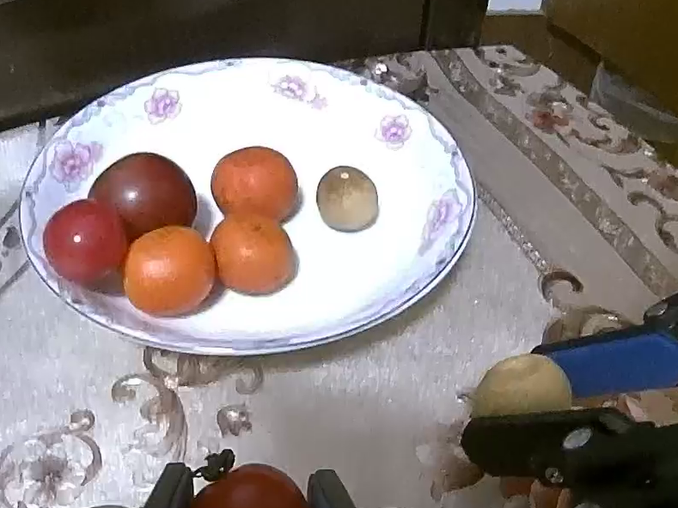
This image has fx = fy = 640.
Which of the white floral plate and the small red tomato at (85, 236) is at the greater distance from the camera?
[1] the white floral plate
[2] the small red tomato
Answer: 1
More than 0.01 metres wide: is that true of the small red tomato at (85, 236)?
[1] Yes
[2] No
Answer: 1
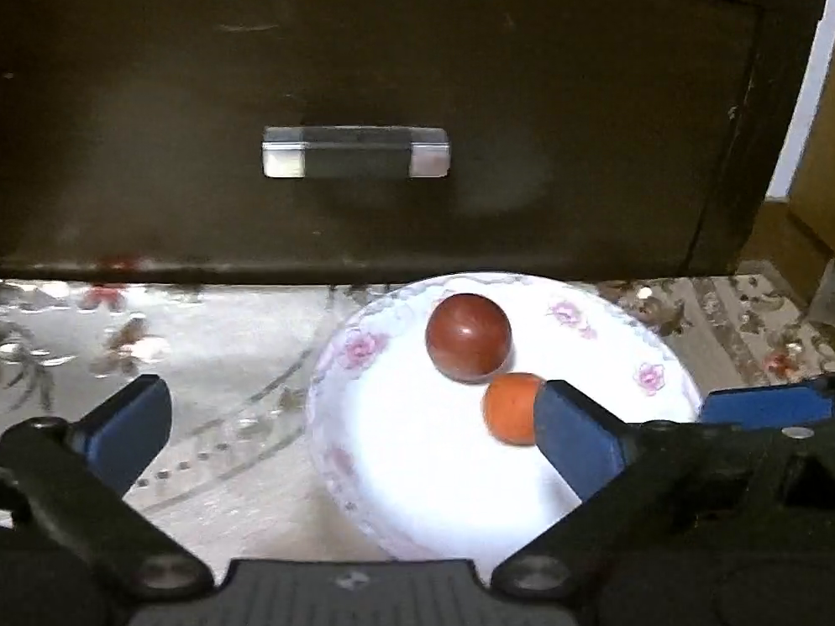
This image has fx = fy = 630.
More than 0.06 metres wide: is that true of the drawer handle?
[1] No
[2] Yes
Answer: 1
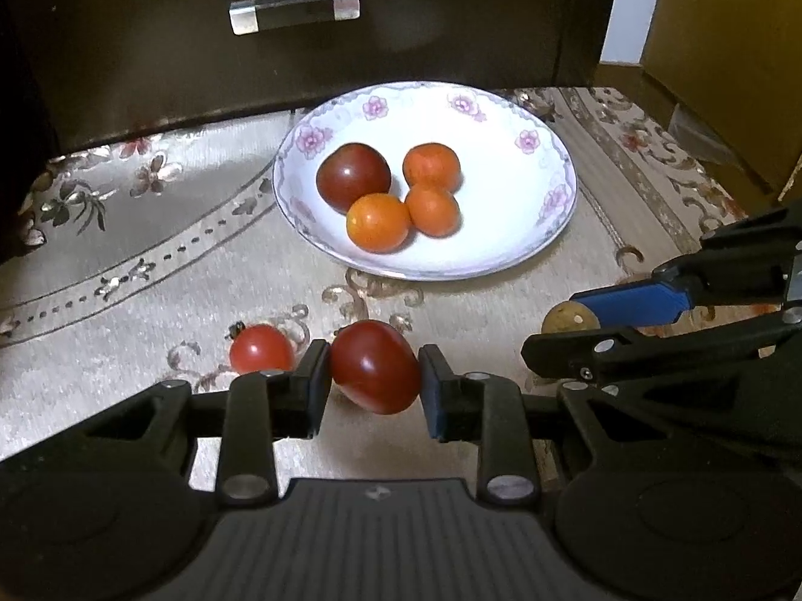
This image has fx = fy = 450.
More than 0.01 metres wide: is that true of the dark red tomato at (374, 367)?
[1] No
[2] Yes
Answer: 2
